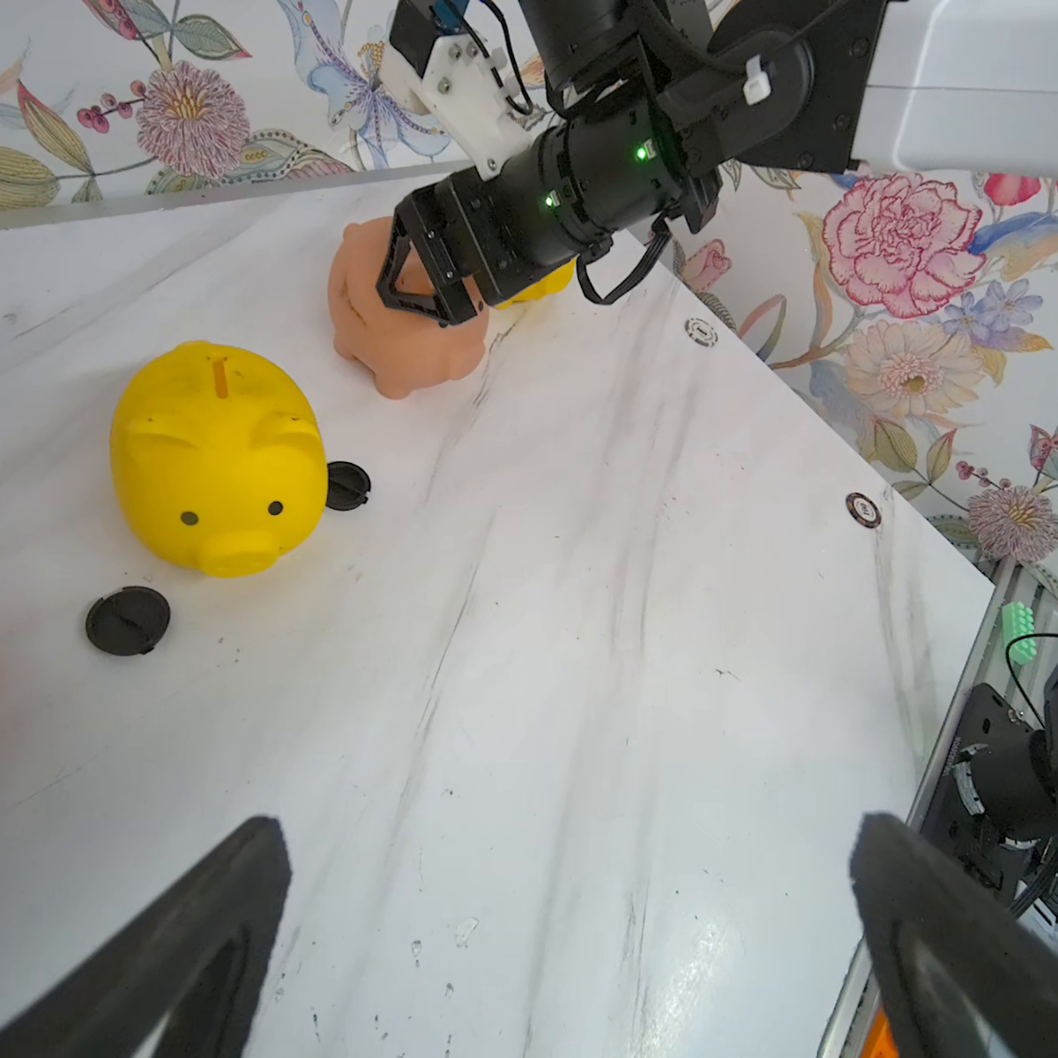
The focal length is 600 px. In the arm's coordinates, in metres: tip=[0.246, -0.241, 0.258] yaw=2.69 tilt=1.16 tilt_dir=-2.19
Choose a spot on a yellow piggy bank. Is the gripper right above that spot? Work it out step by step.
Yellow piggy bank: pixel (219, 465)
Spot straight below the gripper: (389, 954)
Offset right in the image ≈ -0.119 m
Offset up in the image ≈ 0.169 m
Image right, in the arm's axes = (cos(yaw), sin(yaw)) = (cos(2.69), sin(2.69)) = (-0.900, 0.436)
Image up, in the arm's axes = (-sin(yaw), cos(yaw)) = (-0.436, -0.900)
Move = offset right × image right + offset up × image up = -0.119 × (-0.900, 0.436) + 0.169 × (-0.436, -0.900) = (0.033, -0.204) m
Goal = tip + move = (0.246, -0.241) + (0.033, -0.204) = (0.279, -0.445) m
Distance to move = √(0.033² + (-0.204)²) = 0.207 m
Lined up (within 0.02 m)? 0.207 ≥ 0.02, so no
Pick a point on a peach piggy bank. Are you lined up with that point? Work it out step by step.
Peach piggy bank: pixel (419, 354)
Spot straight below the gripper: (389, 954)
Offset right in the image ≈ -0.044 m (as if seen from straight overhead; perspective puts the point's pixel right of the landing spot)
Offset up in the image ≈ 0.317 m
Image right, in the arm's axes = (cos(yaw), sin(yaw)) = (cos(2.69), sin(2.69)) = (-0.900, 0.436)
Image up, in the arm's axes = (-sin(yaw), cos(yaw)) = (-0.436, -0.900)
Move = offset right × image right + offset up × image up = -0.044 × (-0.900, 0.436) + 0.317 × (-0.436, -0.900) = (-0.099, -0.304) m
Goal = tip + move = (0.246, -0.241) + (-0.099, -0.304) = (0.147, -0.545) m
Distance to move = √((-0.099)² + (-0.304)²) = 0.320 m
Lined up (within 0.02 m)? 0.320 ≥ 0.02, so no
